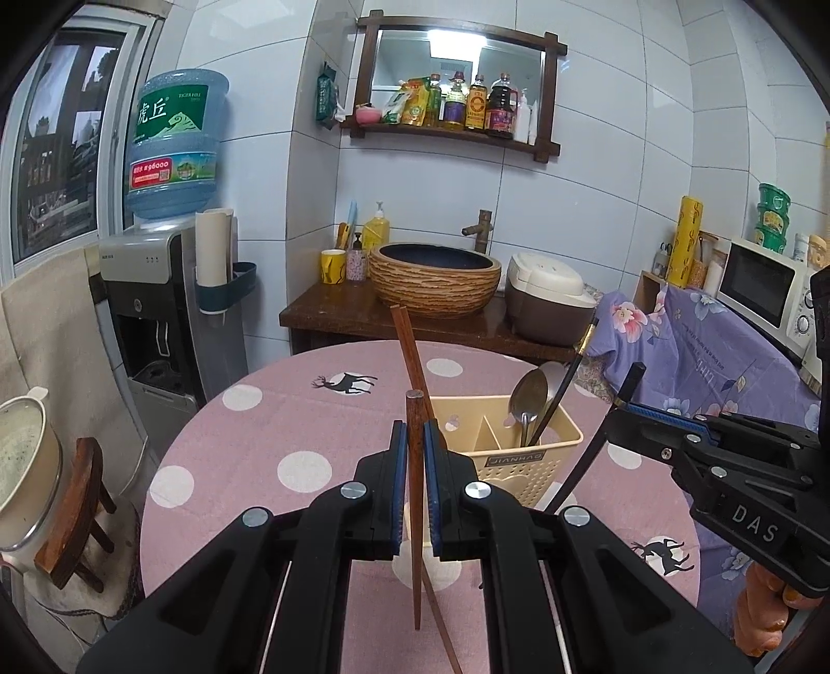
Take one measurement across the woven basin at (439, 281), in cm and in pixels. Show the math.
Actual span: about 33.8 cm
Edges: (370, 273), (495, 288)
Apparent span = sqrt((495 - 370)^2 + (288 - 273)^2) = 126 px
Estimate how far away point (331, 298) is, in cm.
90.7
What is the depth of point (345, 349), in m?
0.646
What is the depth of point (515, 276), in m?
0.750
